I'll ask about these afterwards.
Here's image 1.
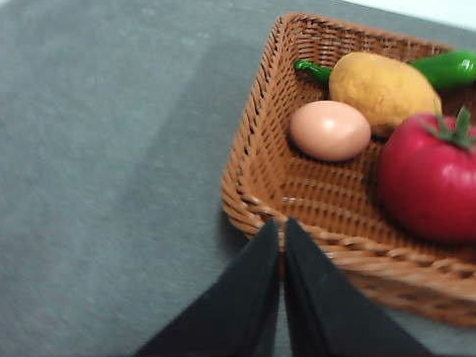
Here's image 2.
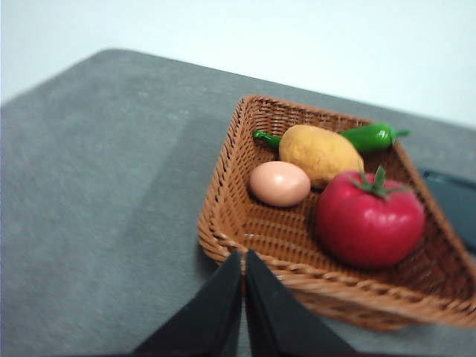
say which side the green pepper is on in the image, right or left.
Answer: Right.
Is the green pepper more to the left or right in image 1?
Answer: Right.
